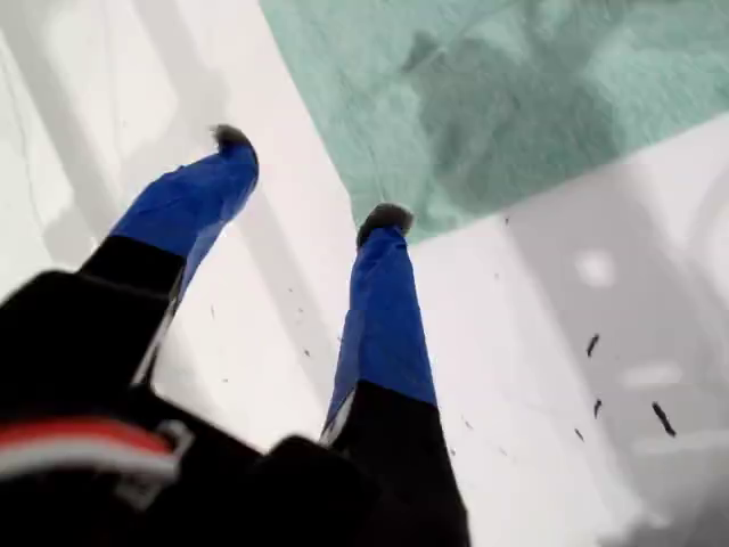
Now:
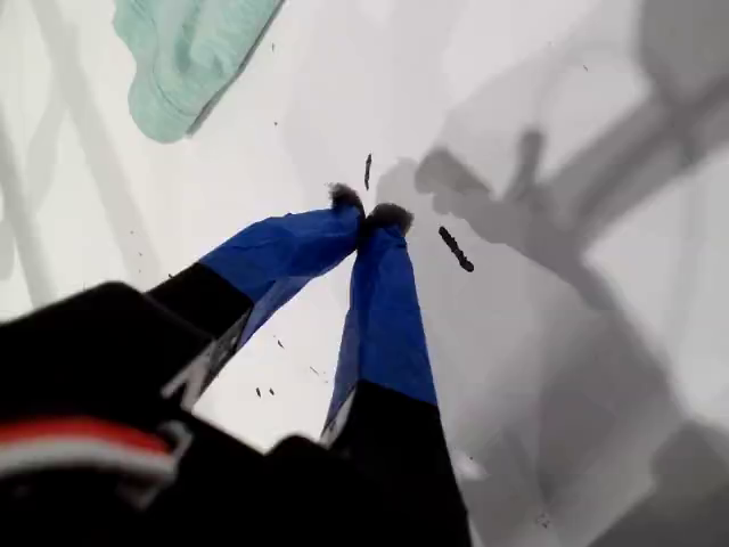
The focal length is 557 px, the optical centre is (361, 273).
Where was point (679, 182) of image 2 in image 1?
out of view
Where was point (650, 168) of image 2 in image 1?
out of view
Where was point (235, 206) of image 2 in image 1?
[462, 305]
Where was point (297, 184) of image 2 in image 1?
[543, 312]
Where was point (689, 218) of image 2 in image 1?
out of view
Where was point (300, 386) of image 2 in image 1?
[505, 445]
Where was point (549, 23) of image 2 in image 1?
out of view
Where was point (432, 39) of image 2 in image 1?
[715, 267]
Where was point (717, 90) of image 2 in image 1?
out of view
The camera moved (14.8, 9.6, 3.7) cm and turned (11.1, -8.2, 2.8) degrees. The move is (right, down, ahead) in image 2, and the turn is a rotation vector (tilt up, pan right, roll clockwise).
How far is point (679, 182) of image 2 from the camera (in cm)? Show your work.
In image 1: out of view, so can't triangulate
Estimated depth ≈ 12.3 cm
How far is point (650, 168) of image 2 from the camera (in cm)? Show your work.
In image 1: out of view, so can't triangulate
Estimated depth ≈ 12.6 cm
